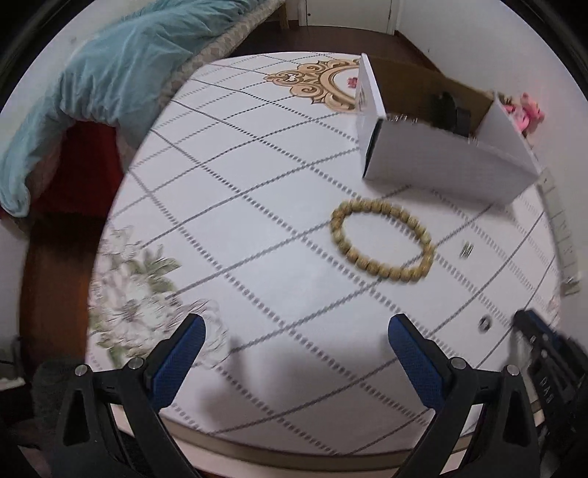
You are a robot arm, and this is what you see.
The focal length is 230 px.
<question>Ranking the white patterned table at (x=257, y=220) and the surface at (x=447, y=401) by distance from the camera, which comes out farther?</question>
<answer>The white patterned table at (x=257, y=220)</answer>
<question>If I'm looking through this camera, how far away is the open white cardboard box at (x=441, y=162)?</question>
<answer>14.1 cm</answer>
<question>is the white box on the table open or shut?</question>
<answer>the white box is open at the top.</answer>
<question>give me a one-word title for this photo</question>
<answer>tabletop</answer>
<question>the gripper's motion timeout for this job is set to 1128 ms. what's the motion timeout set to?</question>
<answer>1128 ms</answer>
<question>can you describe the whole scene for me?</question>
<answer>a tan beaded loop lies on a white table covered in a diamond and floral pattern, with an open white box behind it holding something black. a couple of tiny shiny items sit to the right, and dark gripper fingers reach in from the bottom. a light blue cloth is draped over something in the upper left.</answer>
